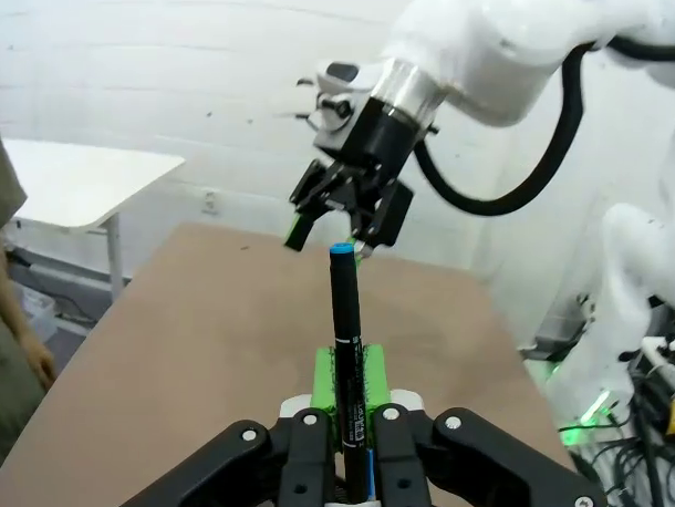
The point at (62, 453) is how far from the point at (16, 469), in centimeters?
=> 5.4
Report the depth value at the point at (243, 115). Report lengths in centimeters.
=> 160.0
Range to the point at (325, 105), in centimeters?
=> 33.7
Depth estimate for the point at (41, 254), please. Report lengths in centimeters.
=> 192.5
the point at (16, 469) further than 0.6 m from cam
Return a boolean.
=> False
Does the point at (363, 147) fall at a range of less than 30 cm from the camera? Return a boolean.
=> False
